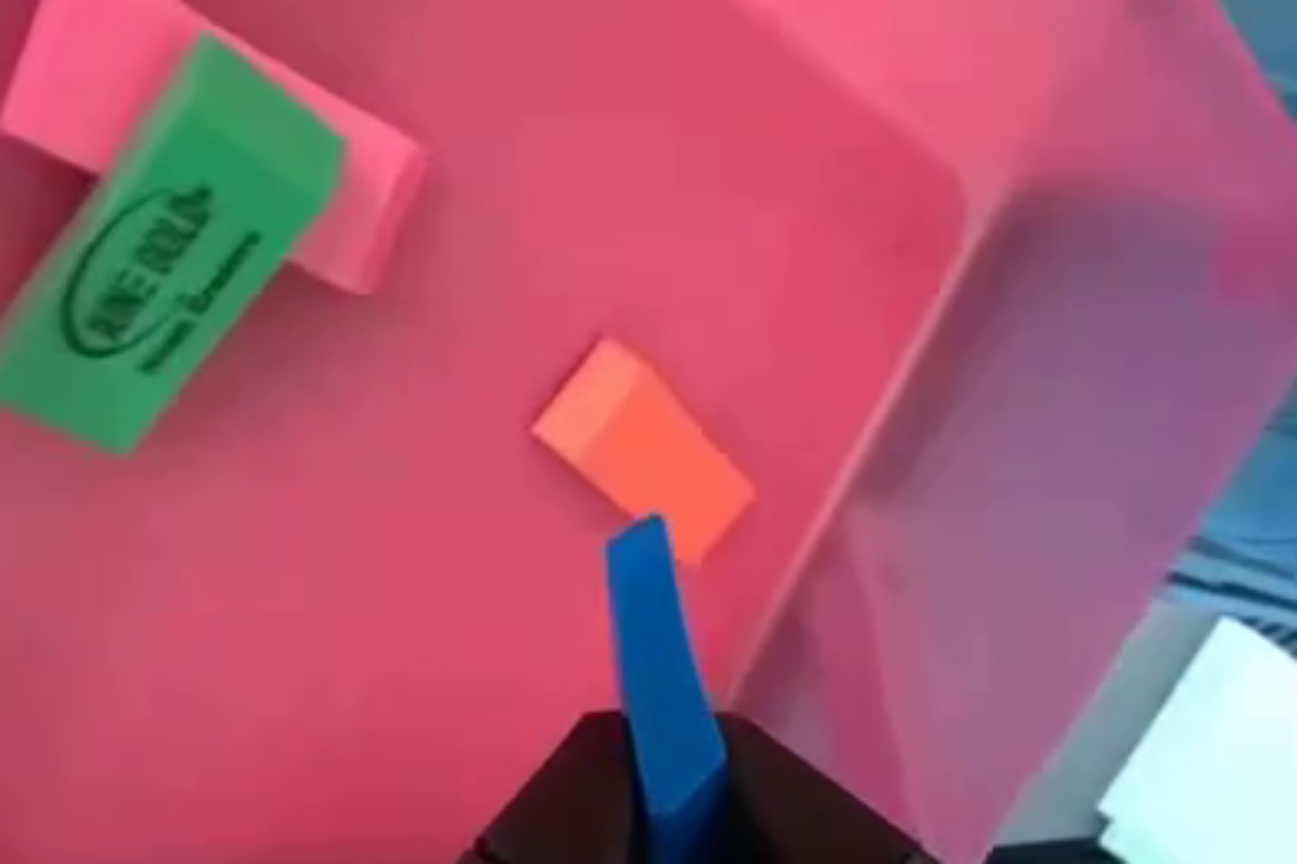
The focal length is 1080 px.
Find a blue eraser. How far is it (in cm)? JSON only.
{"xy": [660, 723], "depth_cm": 9.3}
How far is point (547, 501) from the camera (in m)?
0.192
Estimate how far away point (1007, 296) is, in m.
0.217
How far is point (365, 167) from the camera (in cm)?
13.7
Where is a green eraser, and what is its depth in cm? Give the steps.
Location: (163, 256)
Edges: (53, 427), (282, 91)
Apparent span = sqrt((282 - 53)^2 + (427 - 91)^2) = 407 px
Real span ≈ 5.0 cm
Distance from the camera = focal length * real span / apparent span = 1080 * 5.0 / 407 = 13.3 cm
